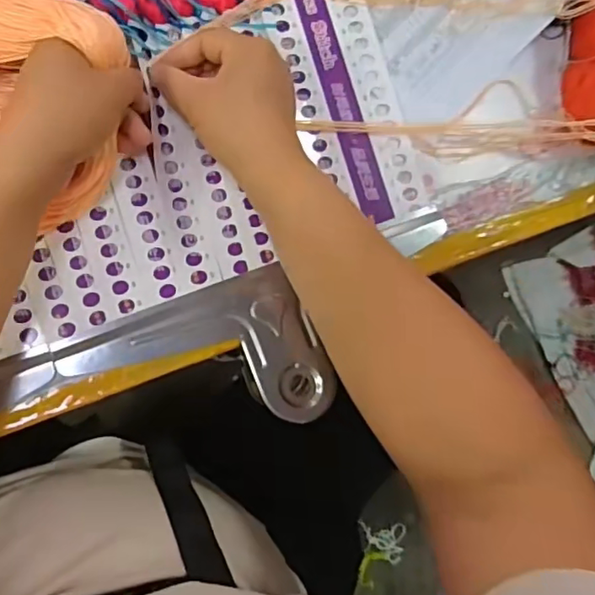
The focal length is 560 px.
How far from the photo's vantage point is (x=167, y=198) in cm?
38.5

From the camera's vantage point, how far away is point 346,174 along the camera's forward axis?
426 millimetres

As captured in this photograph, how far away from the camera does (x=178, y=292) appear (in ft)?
1.269

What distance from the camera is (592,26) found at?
468 mm

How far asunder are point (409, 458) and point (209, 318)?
150 millimetres

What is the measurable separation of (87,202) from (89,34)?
104 millimetres

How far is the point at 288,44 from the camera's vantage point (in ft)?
1.358

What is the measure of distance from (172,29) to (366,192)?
18.6 centimetres

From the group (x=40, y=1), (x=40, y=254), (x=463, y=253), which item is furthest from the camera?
(x=463, y=253)

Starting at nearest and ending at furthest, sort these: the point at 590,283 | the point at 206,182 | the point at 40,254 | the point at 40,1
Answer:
1. the point at 40,1
2. the point at 40,254
3. the point at 206,182
4. the point at 590,283

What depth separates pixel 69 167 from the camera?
0.962 feet

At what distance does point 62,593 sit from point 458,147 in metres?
0.408

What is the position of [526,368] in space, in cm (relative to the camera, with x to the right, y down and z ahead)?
(40.6, 12.0, 118.4)

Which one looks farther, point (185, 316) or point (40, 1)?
point (185, 316)

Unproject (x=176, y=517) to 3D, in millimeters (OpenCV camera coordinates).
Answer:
(-82, 138, 368)

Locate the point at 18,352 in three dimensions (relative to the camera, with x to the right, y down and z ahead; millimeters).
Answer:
(-189, 36, 353)

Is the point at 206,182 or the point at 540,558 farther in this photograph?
the point at 206,182

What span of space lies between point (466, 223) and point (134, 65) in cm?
27.3

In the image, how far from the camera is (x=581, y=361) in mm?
1196

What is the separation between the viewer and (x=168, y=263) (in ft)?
1.262

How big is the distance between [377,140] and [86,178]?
22.1 centimetres

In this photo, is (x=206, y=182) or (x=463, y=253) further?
(x=463, y=253)

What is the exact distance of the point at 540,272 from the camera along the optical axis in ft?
3.837
